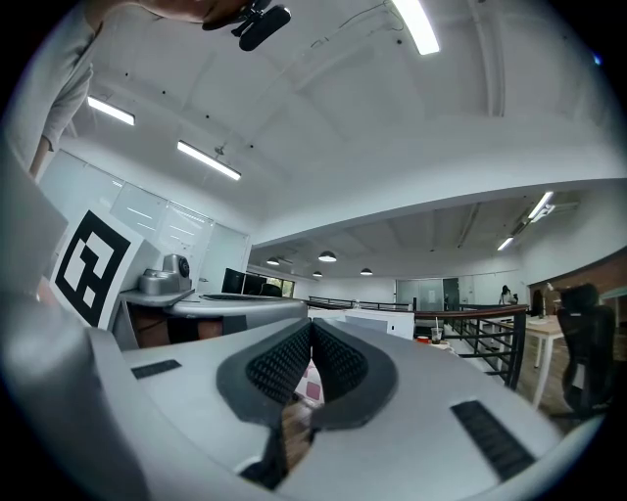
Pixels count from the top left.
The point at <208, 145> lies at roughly 241.7 centimetres from the camera.
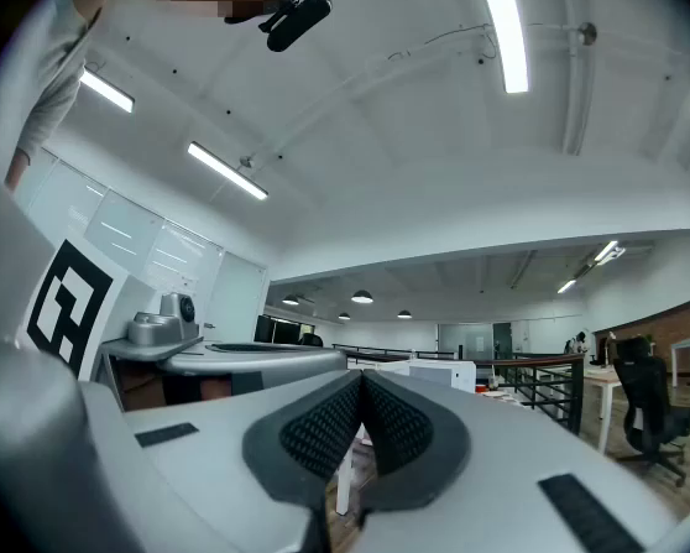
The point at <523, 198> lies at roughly 150.3 centimetres from the camera.
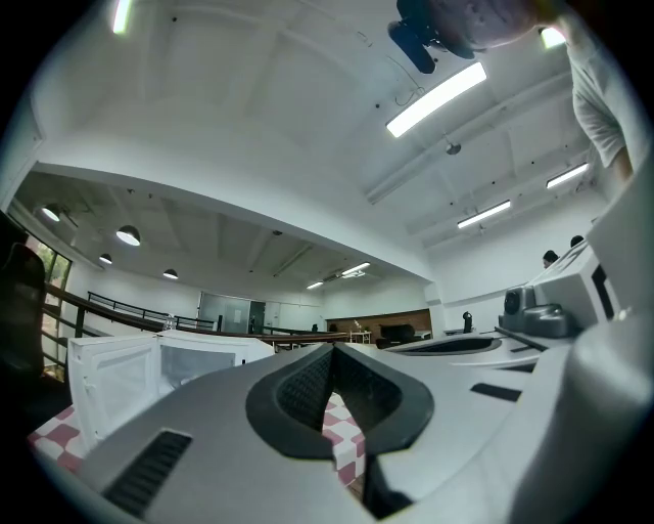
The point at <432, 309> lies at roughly 392.1 centimetres from the camera.
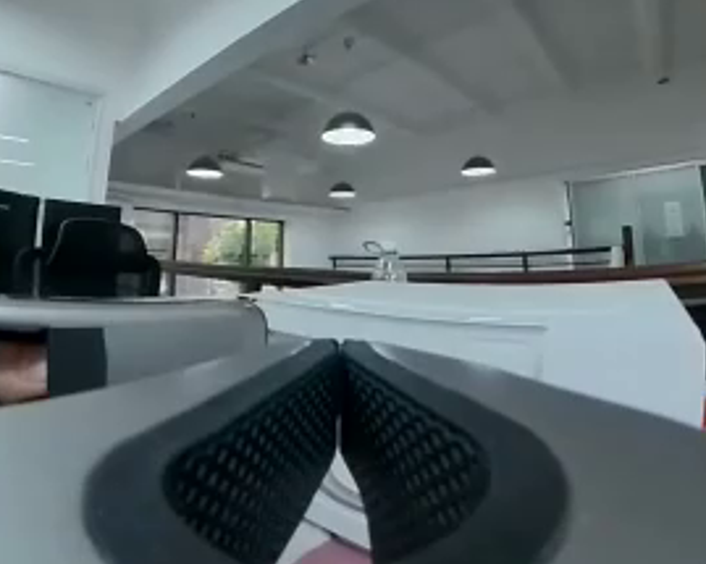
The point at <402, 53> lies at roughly 409.6 centimetres from the camera.
